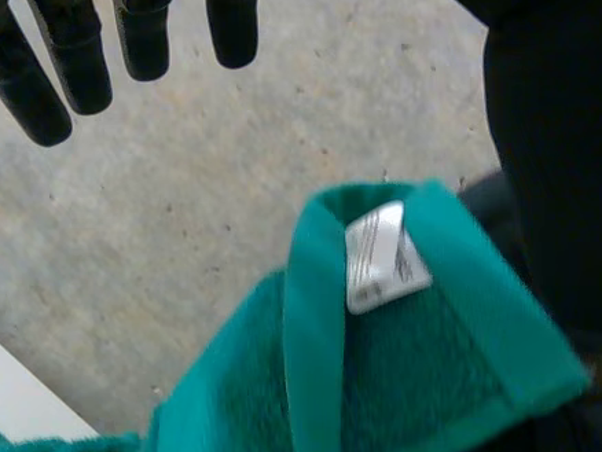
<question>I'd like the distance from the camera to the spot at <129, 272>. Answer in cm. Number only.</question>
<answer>44.5</answer>
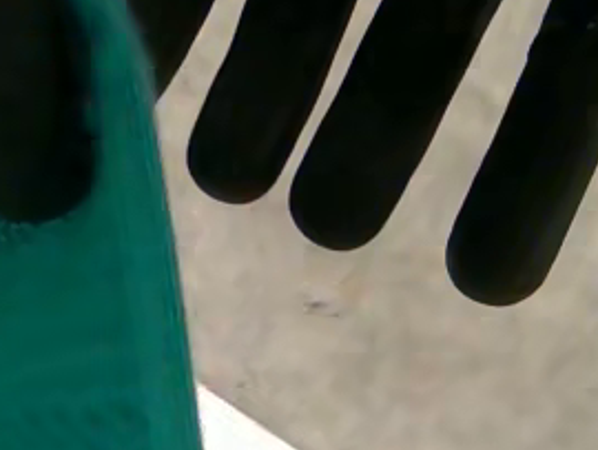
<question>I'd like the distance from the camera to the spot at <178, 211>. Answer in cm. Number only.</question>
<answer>67.2</answer>
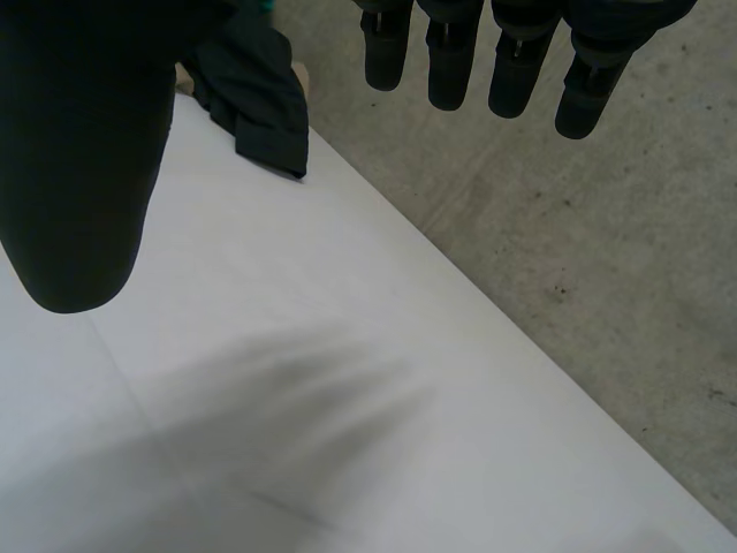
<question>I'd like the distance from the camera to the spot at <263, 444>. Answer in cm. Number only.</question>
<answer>21.1</answer>
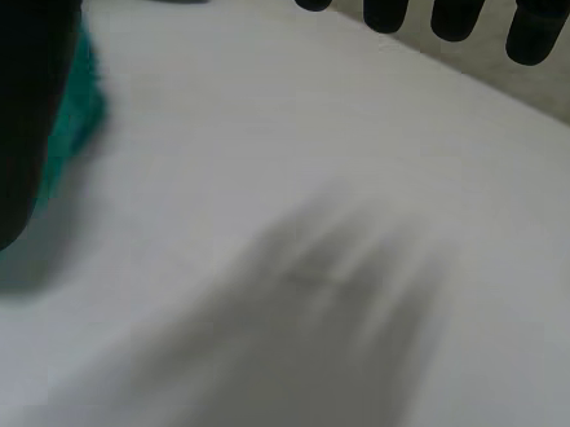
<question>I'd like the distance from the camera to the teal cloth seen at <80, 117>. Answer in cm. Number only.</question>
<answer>27.2</answer>
